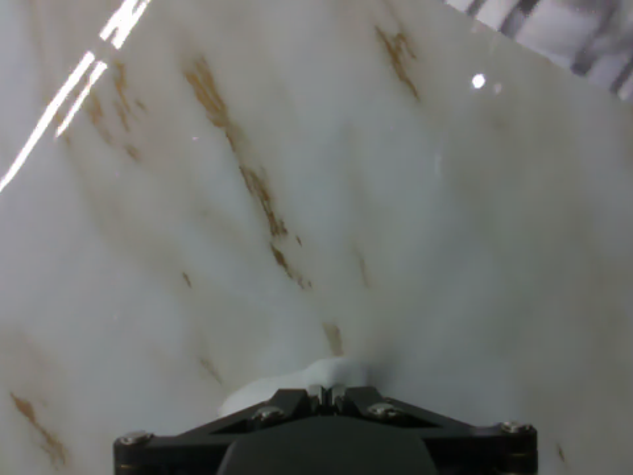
What's the depth to the surface at column 625, row 209?
a) 27.6 centimetres
b) 39.1 centimetres
c) 55.6 centimetres
d) 79.0 centimetres
-> a
How far off is the surface at column 90, row 392 from whoever took this picture?
a) 29.6 centimetres
b) 13.7 centimetres
-> a
The surface at column 380, row 211 — depth?
a) 28.7 centimetres
b) 48.3 centimetres
-> a
What's the distance to the surface at column 474, row 371 from the camera position?
a) 56.9 centimetres
b) 27.8 centimetres
c) 13.6 centimetres
d) 6.6 centimetres
-> b
Can you tell how far the surface at column 400, row 276 is from the camera?
a) 9.2 centimetres
b) 16.2 centimetres
c) 28.4 centimetres
-> c
what's the real distance the surface at column 90, row 392 to the surface at column 625, row 209
a) 51.0 centimetres
b) 27.0 centimetres
-> b
Estimate depth: the surface at column 66, row 37.
a) 56.0 centimetres
b) 30.9 centimetres
c) 101.4 centimetres
d) 17.1 centimetres
-> b
